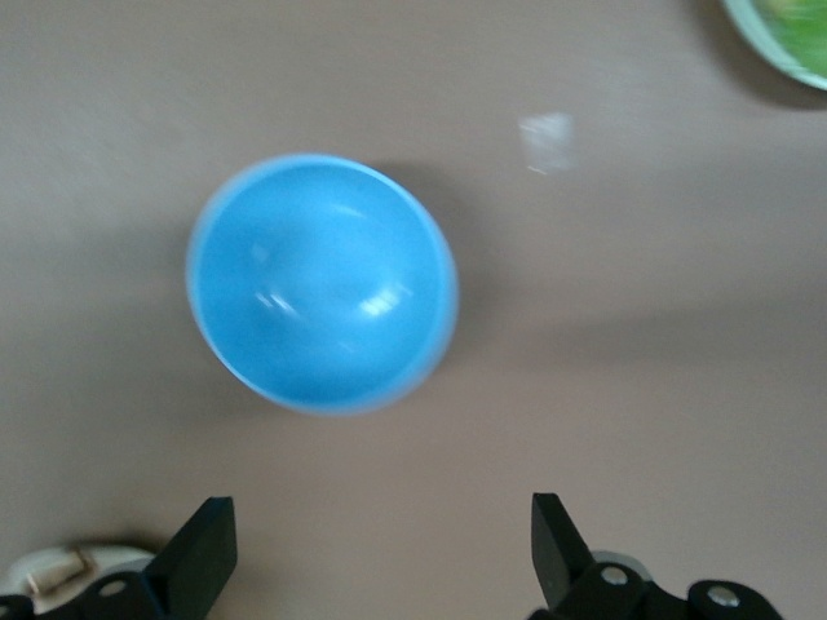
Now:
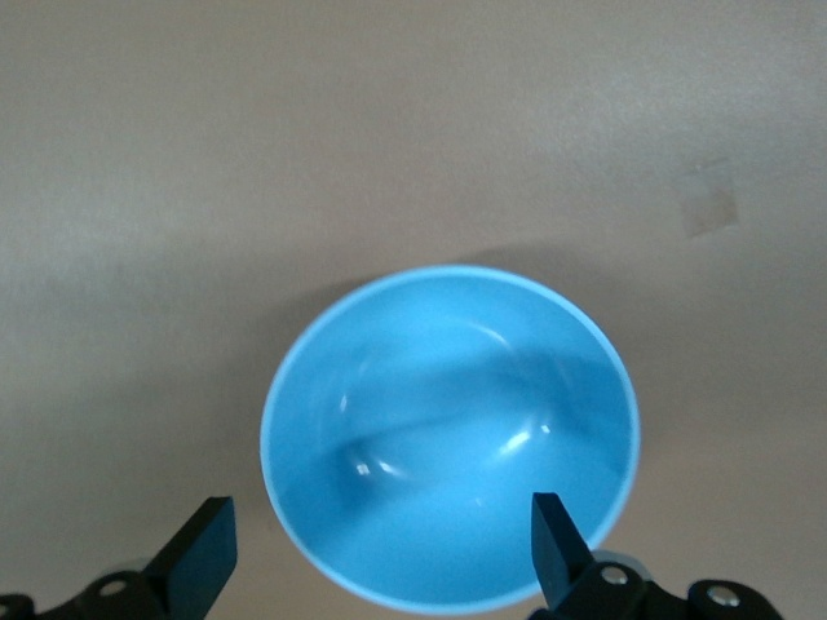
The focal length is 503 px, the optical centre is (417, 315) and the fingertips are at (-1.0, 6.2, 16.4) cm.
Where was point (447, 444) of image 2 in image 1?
[332, 302]
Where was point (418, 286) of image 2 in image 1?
[318, 171]
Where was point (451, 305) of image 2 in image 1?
[343, 194]
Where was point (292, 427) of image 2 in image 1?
[220, 273]
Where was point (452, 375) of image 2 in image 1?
[343, 250]
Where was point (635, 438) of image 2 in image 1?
[442, 300]
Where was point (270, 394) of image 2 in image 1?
[199, 233]
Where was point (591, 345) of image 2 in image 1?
[424, 235]
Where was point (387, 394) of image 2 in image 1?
[293, 258]
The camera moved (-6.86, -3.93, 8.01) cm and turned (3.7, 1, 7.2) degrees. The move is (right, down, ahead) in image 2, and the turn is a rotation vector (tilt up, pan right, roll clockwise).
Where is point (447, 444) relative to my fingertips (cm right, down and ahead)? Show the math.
Match in image 1: (332, 302)
Lens distortion: small
Without the rotation = (332, 302) rotated by (-3.7, -1, -7.2) degrees = (324, 346)
Shift in x = 324 - 447 = -123 px
Pixels from centre = 324 - 417 = -93 px
Depth = (focal length · move right - pixels from centre · move ahead) / shift = (503 · (-6.86) - (-93) · 8.01) / (-123) = (-3450.58 - (-744.93)) / (-123) = -2705.65 / (-123) = 22.0 cm
Right of the camera = (x - centre x) · depth / focal length = (447 - 417) · 22.0 / 503 = 1.3 cm
Down from the camera = (y - centre y) · depth / focal length = (444 - 315) · 22.0 / 503 = 5.6 cm
Offset = (right, down, depth) - fingertips = (1.3, 5.6, 22.0) - (-1.0, 6.2, 16.4) = (2.3, -0.6, 5.6) cm
Between the fingers? no
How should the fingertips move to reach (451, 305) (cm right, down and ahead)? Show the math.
Match in image 1: (343, 194)
Lens distortion: small
Without the rotation = (343, 194) rotated by (-3.7, -1, -7.2) degrees = (323, 238)
Shift in x = 323 - 451 = -128 px
Pixels from centre = 323 - 417 = -94 px
Depth = (focal length · move right - pixels from centre · move ahead) / shift = (503 · (-6.86) - (-94) · 8.01) / (-128) = (-3450.58 - (-752.94)) / (-128) = -2697.64 / (-128) = 21.1 cm
Right of the camera = (x - centre x) · depth / focal length = (451 - 417) · 21.1 / 503 = 1.4 cm
Down from the camera = (y - centre y) · depth / focal length = (305 - 315) · 21.1 / 503 = -0.4 cm
Offset = (right, down, depth) - fingertips = (1.4, -0.4, 21.1) - (-1.0, 6.2, 16.4) = (2.4, -6.6, 4.7) cm
Between the fingers? no
